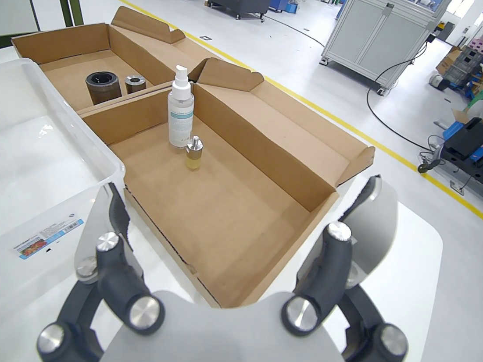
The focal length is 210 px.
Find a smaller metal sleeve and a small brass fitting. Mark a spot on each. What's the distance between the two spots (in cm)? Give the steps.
Smaller metal sleeve: at (136, 84), depth: about 39.6 cm
Small brass fitting: at (194, 156), depth: about 33.7 cm
Gap across the image: about 18.8 cm
Depth gap = 39.6 - 33.7 = 5.9 cm
Distance = sqrt(gap across the image^2 + depth gap^2) = sqrt(18.8^2 + 5.9^2) = 19.7 cm
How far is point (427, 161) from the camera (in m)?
1.549
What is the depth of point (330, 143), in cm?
49.1
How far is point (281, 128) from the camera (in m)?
0.423
